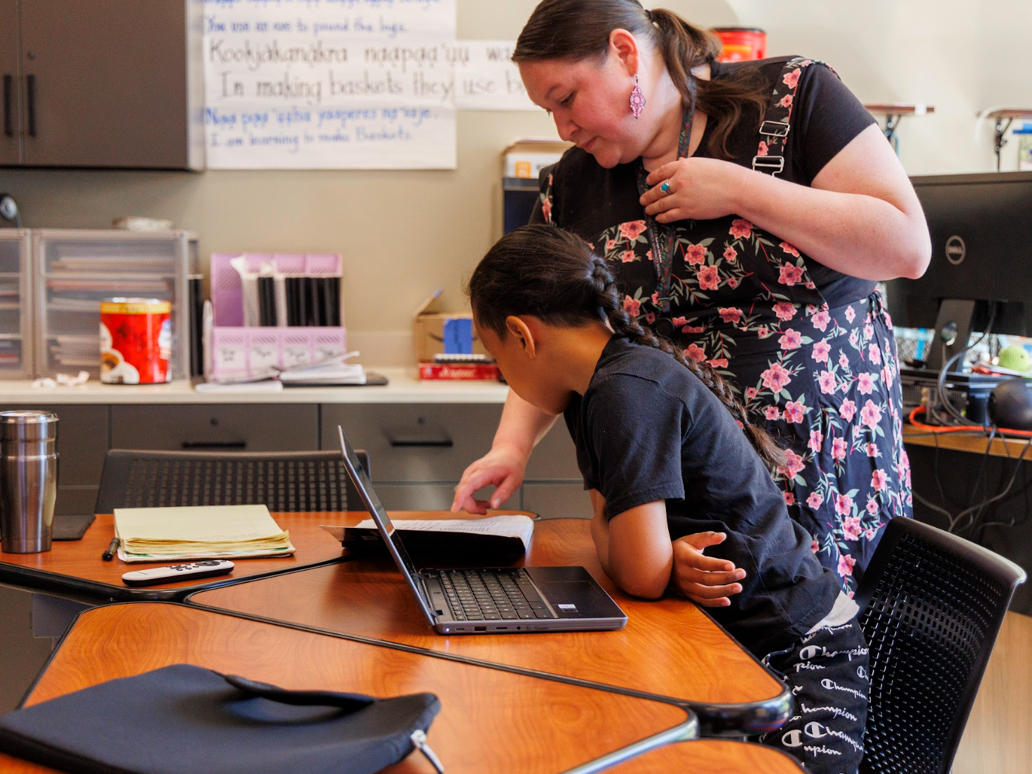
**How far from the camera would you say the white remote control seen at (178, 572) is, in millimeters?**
around 2026 millimeters

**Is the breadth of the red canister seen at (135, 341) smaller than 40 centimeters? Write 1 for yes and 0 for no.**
1

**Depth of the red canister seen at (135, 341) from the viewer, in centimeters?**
around 354.4 centimeters

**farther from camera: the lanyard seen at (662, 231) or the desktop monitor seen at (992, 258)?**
the desktop monitor

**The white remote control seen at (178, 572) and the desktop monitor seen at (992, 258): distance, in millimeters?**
around 1844 millimeters

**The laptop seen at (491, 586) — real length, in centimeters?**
around 38.9 centimeters

